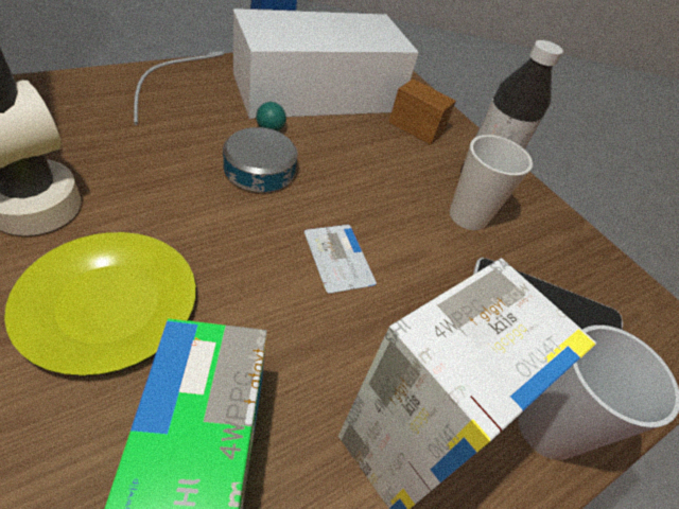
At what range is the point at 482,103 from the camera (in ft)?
8.599

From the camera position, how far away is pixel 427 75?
272.7 cm

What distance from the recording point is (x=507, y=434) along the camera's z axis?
0.389m

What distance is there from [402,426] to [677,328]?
1.328 ft

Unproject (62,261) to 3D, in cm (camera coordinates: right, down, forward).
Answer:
(-24.8, 0.6, 41.2)

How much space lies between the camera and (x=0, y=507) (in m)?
0.297

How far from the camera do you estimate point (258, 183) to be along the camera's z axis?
1.689 feet

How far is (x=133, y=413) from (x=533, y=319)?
0.292 metres

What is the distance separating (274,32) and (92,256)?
363 millimetres

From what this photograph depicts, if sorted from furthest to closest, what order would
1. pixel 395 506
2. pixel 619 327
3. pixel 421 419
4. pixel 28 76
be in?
pixel 28 76
pixel 619 327
pixel 395 506
pixel 421 419

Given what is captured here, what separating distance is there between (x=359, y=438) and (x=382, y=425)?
0.047 metres

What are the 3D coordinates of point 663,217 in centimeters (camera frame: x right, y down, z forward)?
(154.1, -17.4, 218.7)

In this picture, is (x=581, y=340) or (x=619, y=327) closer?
(x=581, y=340)

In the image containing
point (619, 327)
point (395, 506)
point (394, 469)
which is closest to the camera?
point (394, 469)

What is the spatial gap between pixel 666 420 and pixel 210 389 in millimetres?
296

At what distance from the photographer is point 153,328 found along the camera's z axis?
38.6 cm

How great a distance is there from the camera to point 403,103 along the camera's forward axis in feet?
2.098

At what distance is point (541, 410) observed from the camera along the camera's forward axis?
359 mm

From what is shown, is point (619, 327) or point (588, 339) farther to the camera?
point (619, 327)

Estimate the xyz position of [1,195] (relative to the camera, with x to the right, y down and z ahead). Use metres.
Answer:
(-0.308, -0.054, 0.419)

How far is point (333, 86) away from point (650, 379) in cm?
49.1

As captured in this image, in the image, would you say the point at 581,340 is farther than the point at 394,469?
No

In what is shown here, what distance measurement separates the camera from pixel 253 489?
32.9cm
